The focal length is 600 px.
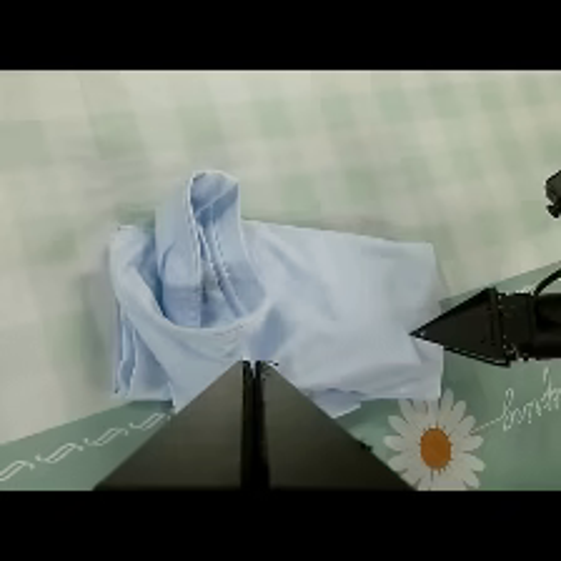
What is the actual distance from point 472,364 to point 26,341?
431mm

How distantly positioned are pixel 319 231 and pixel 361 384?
0.147 m

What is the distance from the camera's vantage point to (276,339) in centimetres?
51.1

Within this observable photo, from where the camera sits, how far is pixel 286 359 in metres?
0.506

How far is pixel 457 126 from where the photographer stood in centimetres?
68.6

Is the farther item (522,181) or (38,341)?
(522,181)

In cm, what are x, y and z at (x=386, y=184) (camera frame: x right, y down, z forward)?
(12.9, -11.0, 62.1)

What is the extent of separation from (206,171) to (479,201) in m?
0.348

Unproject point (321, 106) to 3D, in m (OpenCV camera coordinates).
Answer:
(0.061, -0.185, 0.605)

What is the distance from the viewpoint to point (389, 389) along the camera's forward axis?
1.803 feet

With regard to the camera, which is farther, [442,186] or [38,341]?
[442,186]

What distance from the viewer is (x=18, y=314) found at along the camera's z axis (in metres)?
0.438

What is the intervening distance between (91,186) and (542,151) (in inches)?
21.94

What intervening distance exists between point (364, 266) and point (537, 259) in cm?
25.9

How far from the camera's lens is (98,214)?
0.480 meters

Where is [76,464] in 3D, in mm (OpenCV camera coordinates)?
(-134, 126, 434)

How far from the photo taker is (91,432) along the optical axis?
0.444 meters

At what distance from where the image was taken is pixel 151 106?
521mm

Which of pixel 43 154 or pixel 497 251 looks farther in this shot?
pixel 497 251

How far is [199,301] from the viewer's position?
0.476m

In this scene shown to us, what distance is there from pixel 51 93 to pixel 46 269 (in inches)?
5.75
